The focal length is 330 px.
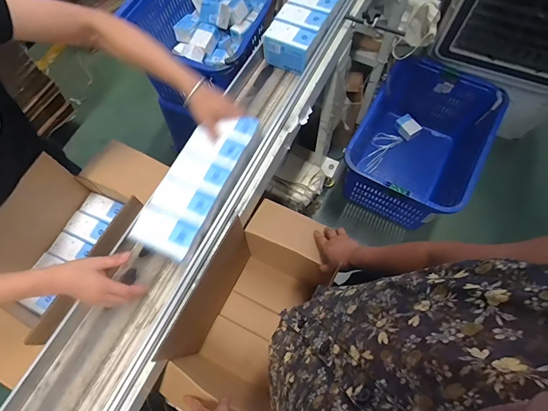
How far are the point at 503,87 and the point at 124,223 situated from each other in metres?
1.778

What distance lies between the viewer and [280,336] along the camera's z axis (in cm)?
48.8

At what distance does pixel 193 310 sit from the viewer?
3.151ft

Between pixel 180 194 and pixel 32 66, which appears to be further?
pixel 32 66

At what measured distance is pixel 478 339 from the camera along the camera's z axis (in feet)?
0.747

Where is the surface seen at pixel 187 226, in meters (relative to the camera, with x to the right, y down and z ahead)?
(-0.166, 0.039, 0.625)

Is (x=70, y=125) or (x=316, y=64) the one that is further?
(x=70, y=125)

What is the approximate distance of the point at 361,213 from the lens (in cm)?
171.7

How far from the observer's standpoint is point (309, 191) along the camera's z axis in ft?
4.881

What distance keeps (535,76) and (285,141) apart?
4.613ft

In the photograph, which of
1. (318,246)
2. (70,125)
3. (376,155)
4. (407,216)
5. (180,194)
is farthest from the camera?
(70,125)

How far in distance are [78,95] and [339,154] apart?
1.715 m

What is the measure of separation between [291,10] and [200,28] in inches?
31.62

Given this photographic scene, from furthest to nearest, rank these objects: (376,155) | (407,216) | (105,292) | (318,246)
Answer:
(376,155), (407,216), (318,246), (105,292)

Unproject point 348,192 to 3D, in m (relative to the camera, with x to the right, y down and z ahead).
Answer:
(0.380, -0.066, 1.661)

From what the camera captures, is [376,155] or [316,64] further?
[376,155]

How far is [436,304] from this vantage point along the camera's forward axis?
27.1 centimetres

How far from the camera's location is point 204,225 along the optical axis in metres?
0.627

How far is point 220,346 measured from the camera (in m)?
0.952

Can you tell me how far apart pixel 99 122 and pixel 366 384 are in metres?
1.985

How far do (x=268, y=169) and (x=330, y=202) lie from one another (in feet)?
3.324

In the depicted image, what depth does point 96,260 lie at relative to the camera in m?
0.573

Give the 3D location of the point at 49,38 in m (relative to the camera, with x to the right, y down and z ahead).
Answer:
(-0.418, -0.311, 0.607)
